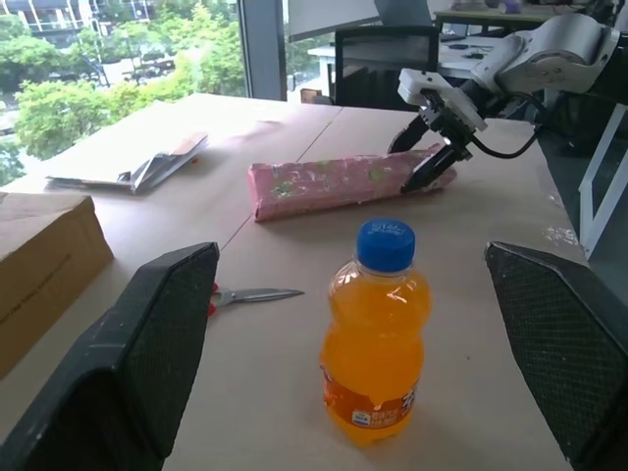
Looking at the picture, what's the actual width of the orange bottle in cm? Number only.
5.0
